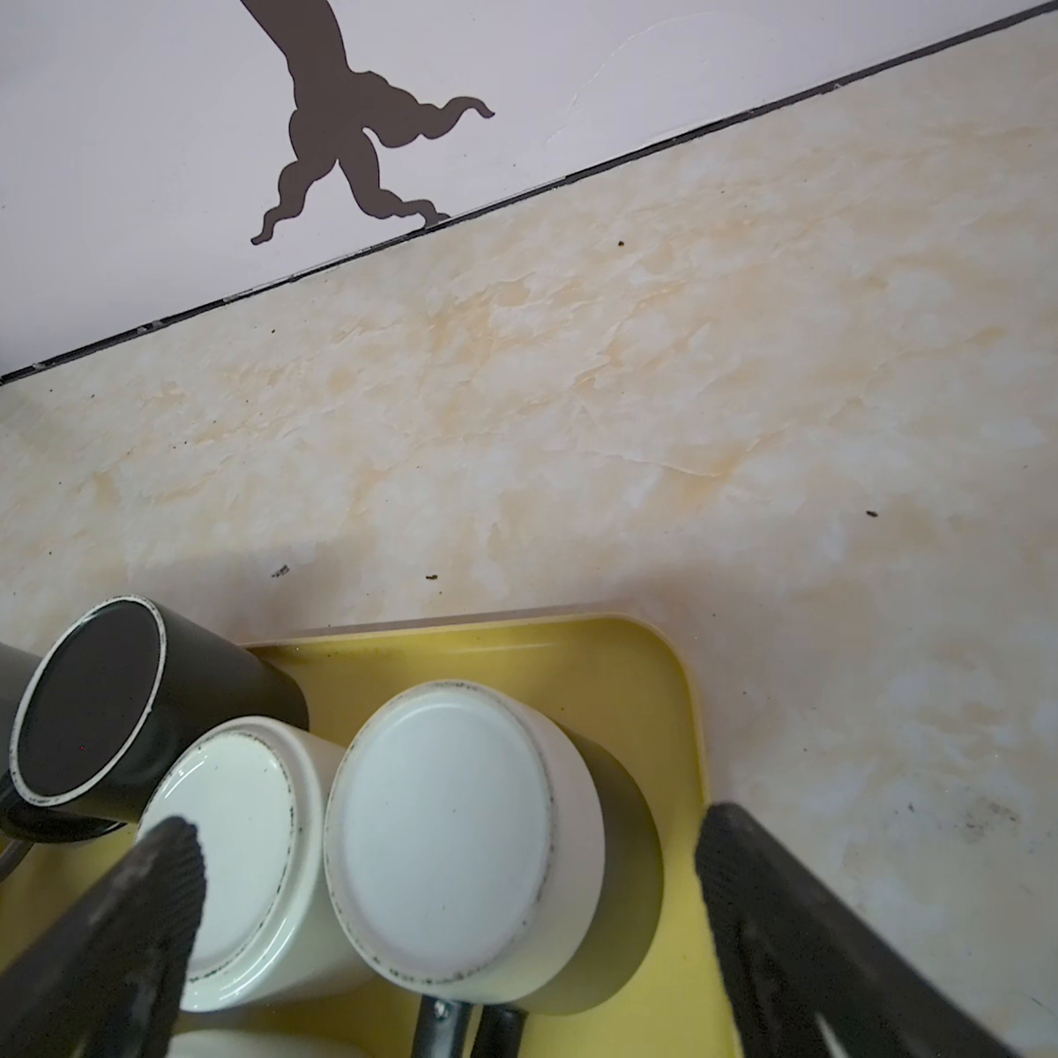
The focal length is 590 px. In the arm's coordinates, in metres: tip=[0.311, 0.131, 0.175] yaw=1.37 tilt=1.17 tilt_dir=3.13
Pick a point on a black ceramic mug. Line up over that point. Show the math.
Black ceramic mug: pixel (140, 681)
Where the gripper would land: (544, 887)
Offset right in the picture ≈ -0.156 m
Offset up in the picture ≈ 0.074 m
Picture right, in the arm's axes = (cos(yaw), sin(yaw)) = (cos(1.37), sin(1.37)) = (0.199, 0.980)
Picture up, in the arm's axes = (-sin(yaw), cos(yaw)) = (-0.980, 0.199)
Move = offset right · picture right + offset up · picture up = -0.156 · (0.199, 0.980) + 0.074 · (-0.980, 0.199) = (-0.104, -0.138) m
Goal = tip + move = (0.311, 0.131) + (-0.104, -0.138) = (0.207, -0.007) m
Length of the move = √((-0.104)² + (-0.138)²) = 0.173 m
Lined up before moving (within 0.02 m)? 0.173 ≥ 0.02, so no
